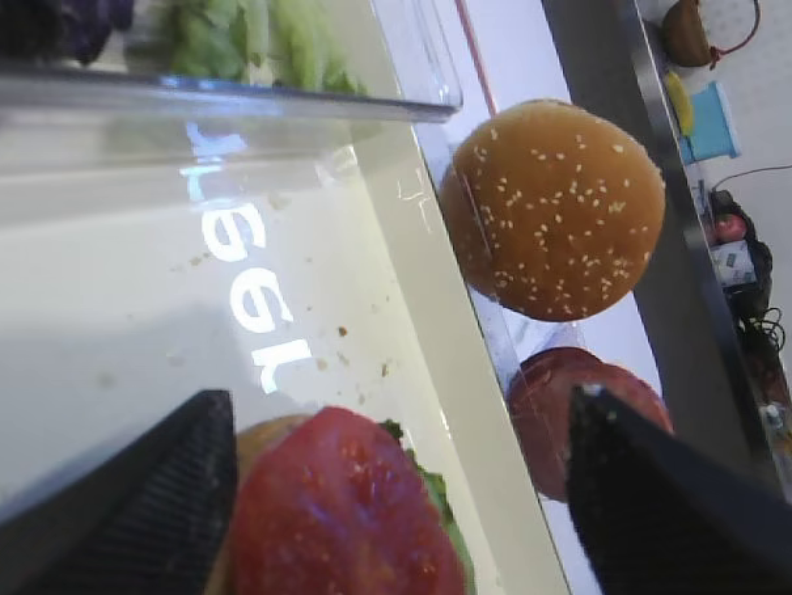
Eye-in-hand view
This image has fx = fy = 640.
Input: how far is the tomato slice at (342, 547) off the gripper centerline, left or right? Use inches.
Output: Left 0.5 inches.
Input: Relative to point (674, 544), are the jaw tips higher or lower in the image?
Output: Higher.
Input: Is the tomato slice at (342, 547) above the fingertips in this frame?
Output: No.
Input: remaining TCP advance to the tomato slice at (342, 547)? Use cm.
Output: 0.7 centimetres.
